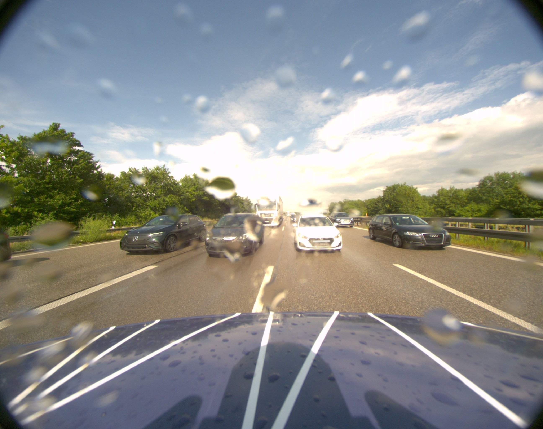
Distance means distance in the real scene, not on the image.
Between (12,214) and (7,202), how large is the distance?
59.6 inches

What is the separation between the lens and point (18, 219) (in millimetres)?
13357

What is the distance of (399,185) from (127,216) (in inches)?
2907

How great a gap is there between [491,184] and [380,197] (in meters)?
34.6

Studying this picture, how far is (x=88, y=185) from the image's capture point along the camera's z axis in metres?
16.7

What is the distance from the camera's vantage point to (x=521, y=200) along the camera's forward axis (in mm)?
25719

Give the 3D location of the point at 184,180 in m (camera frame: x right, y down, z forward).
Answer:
(-17.06, -6.96, 36.73)

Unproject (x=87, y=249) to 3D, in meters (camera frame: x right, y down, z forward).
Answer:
(-10.16, 1.78, 10.47)

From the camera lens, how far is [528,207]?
25.1 metres

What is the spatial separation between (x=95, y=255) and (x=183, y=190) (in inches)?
954

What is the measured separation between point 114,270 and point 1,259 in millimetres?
3575

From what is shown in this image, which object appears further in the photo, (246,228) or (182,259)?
(246,228)

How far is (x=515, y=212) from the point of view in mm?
27663

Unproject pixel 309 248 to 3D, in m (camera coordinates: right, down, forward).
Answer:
(1.39, 1.22, 7.27)

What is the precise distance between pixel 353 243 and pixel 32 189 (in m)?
21.1

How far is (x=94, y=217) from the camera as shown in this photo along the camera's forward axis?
17.5m

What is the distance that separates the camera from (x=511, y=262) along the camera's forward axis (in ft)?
19.3

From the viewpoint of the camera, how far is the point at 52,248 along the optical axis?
1071 centimetres

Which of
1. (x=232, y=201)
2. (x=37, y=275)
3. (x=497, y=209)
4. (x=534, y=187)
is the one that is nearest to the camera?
(x=37, y=275)

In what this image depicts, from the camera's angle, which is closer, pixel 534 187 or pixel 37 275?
pixel 37 275

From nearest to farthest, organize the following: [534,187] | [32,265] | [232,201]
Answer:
1. [32,265]
2. [534,187]
3. [232,201]

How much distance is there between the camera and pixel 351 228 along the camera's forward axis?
19.9 metres

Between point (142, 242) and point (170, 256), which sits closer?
point (142, 242)
